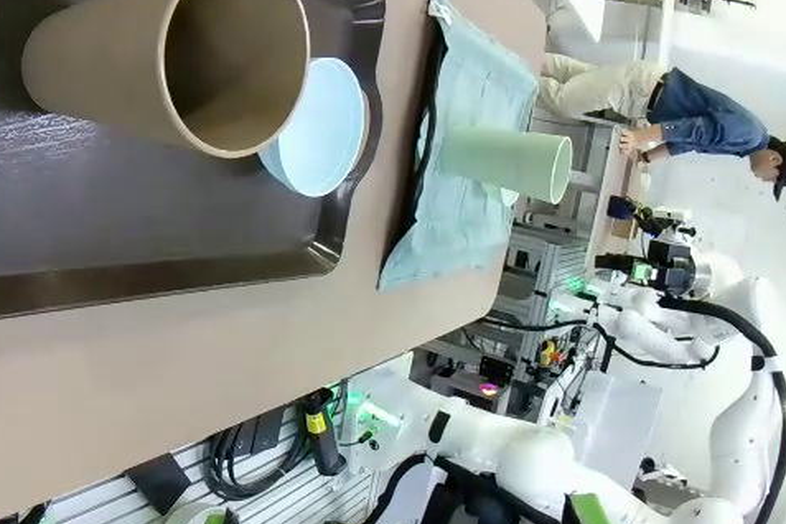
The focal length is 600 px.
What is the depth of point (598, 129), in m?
2.78
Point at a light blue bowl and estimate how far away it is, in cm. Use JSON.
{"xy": [313, 154], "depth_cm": 46.2}
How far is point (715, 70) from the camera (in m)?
3.21
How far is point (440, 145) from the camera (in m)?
0.76
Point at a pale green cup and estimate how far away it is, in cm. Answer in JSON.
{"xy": [529, 163], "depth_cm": 69.7}
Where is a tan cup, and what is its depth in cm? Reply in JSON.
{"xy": [188, 56], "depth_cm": 30.1}
